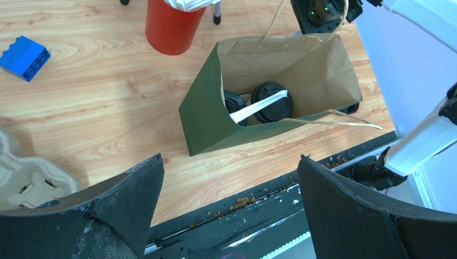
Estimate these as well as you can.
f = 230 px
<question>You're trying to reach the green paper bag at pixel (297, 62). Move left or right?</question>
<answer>Right, as far as I can tell.</answer>
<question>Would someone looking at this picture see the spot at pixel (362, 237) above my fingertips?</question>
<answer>No.</answer>
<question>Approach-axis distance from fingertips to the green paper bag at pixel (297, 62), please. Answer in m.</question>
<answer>0.283 meters or so.</answer>
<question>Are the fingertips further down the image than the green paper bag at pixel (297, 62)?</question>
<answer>Yes.</answer>
